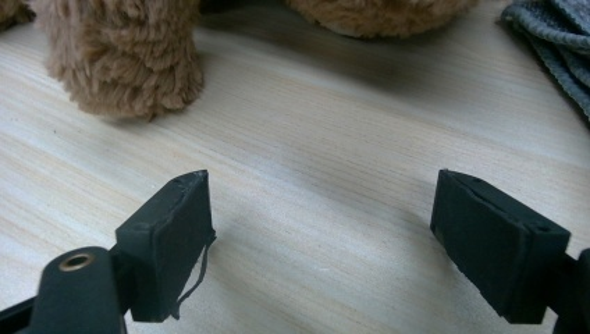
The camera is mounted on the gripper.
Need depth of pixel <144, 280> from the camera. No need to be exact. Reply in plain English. 6 cm.
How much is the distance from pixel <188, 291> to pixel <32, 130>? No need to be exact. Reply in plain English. Roughly 11 cm in a straight line.
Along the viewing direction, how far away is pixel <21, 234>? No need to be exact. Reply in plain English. 11 cm from the camera.
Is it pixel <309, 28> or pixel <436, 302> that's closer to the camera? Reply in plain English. Pixel <436, 302>, I think.
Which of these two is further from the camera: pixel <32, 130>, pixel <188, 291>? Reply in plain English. Pixel <32, 130> is deeper.
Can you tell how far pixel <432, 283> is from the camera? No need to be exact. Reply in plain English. Close to 9 cm.
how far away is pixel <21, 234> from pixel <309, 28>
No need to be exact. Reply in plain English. They're about 16 cm apart.
